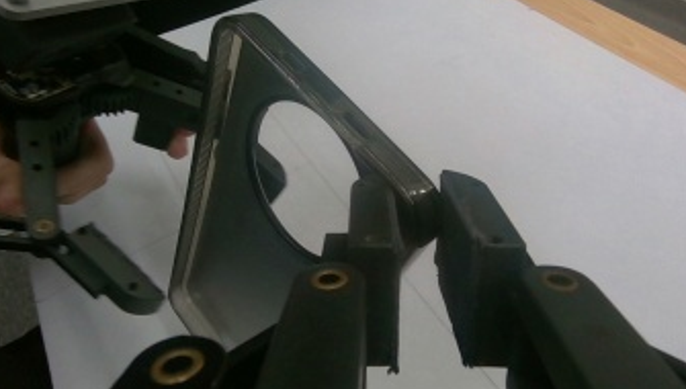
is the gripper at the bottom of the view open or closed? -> it's mostly closed, with its jaws pinching the edge of a phone case.
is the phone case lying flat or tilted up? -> it's tilted up on its edge, held off the table.
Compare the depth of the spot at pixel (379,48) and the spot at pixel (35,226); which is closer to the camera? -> spot at pixel (35,226)
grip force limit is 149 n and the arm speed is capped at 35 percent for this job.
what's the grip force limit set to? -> 149 n
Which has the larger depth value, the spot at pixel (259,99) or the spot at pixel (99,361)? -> spot at pixel (99,361)
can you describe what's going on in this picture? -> a dark gripper is holding a phone case with a big round cutout over a white surface. another black gripper is on the left, with a person's hand visible behind it. there's a strip of wood-coloured surface in the top right corner.
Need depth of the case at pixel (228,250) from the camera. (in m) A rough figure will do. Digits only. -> 0.18
